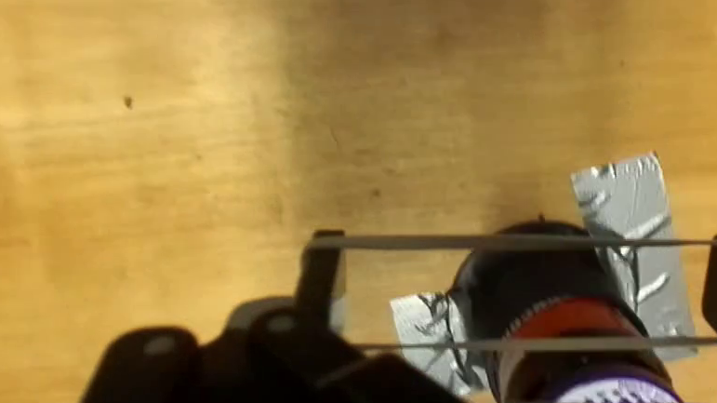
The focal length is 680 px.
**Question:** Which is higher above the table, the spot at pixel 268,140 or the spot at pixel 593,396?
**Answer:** The spot at pixel 593,396 is higher.

